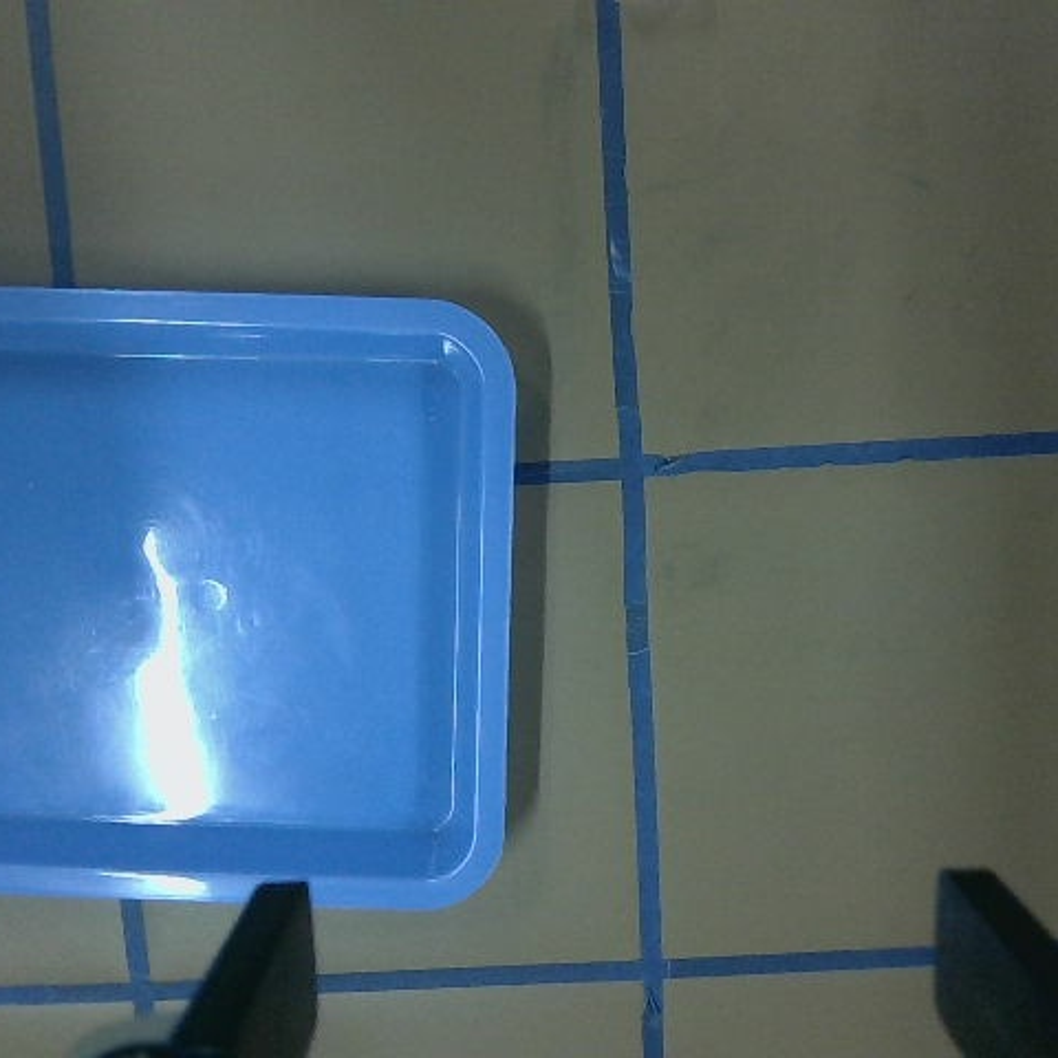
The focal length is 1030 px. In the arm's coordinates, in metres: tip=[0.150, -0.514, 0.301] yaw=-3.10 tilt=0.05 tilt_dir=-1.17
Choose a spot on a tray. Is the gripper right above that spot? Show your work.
Tray: at (173, 556)
Going straight down, the gripper lands at: (583, 613)
Offset right in the image ≈ -0.186 m
Offset up in the image ≈ 0.030 m
Image right, in the arm's axes = (cos(yaw), sin(yaw)) = (cos(-3.10), sin(-3.10)) = (-0.999, -0.042)
Image up, in the arm's axes = (-sin(yaw), cos(yaw)) = (0.042, -0.999)
Move = offset right × image right + offset up × image up = -0.186 × (-0.999, -0.042) + 0.030 × (0.042, -0.999) = (0.187, -0.022) m
Target = tip + move = (0.150, -0.514) + (0.187, -0.022) = (0.337, -0.536) m
Length of the move = √(0.187² + (-0.022)²) = 0.188 m
Lined up (within 0.02 m)? 0.188 ≥ 0.02, so no
